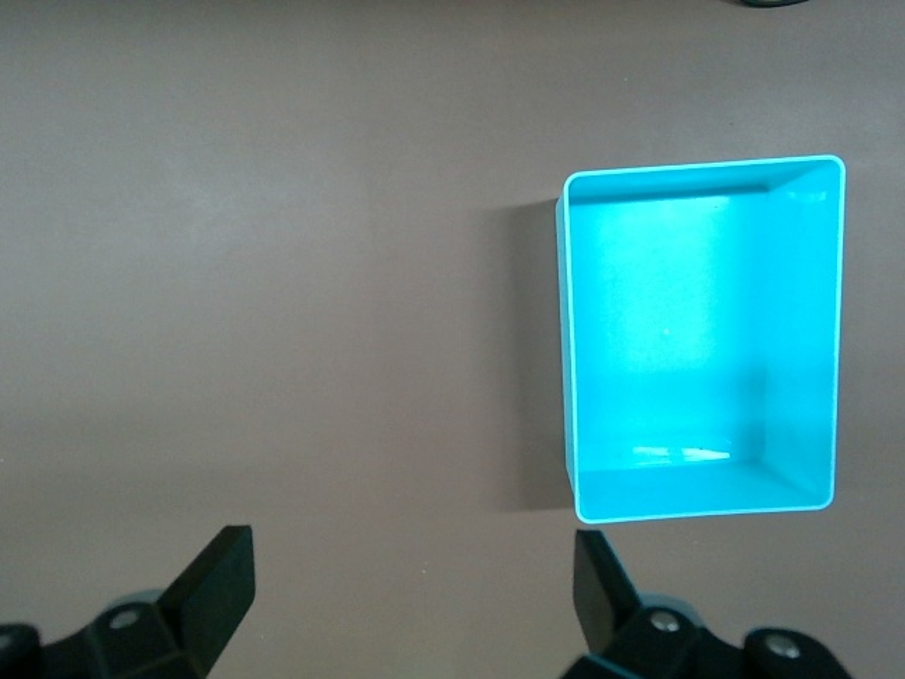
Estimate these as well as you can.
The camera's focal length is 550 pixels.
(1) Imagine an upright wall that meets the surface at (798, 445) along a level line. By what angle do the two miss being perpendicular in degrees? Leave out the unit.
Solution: 86
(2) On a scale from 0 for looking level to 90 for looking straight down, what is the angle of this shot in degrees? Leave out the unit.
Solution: 82
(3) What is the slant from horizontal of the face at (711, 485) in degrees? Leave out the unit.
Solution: 88
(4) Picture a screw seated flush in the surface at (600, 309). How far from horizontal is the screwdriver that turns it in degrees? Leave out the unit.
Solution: 90
